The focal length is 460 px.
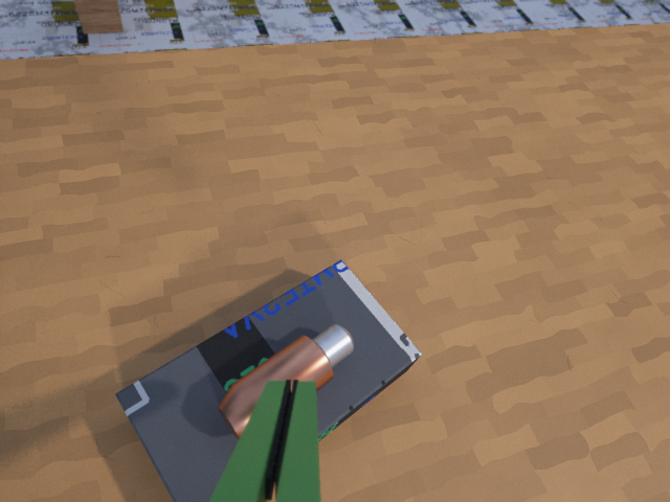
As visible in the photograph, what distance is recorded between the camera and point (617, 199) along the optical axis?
279mm

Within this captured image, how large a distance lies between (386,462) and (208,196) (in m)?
0.15

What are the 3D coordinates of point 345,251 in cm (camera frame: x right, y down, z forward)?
(0.5, 0.0, 22.6)

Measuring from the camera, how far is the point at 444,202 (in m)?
0.25

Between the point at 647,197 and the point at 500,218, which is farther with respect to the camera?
the point at 647,197

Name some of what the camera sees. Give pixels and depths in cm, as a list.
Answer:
- plug (284, 366): 14.9 cm
- box (207, 370): 16.2 cm

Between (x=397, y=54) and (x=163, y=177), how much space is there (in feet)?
0.62

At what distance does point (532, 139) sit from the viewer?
297mm

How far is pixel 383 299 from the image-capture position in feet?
0.70

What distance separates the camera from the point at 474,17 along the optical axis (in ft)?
6.15

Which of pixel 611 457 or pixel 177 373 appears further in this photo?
pixel 611 457

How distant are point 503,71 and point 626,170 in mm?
109

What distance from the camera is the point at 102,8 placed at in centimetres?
138.5

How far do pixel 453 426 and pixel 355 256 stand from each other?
0.09m

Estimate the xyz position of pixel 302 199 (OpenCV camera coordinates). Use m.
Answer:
(-0.017, -0.027, 0.240)

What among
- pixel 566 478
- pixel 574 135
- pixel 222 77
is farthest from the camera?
pixel 574 135

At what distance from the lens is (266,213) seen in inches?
9.08

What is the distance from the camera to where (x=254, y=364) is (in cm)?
16.6
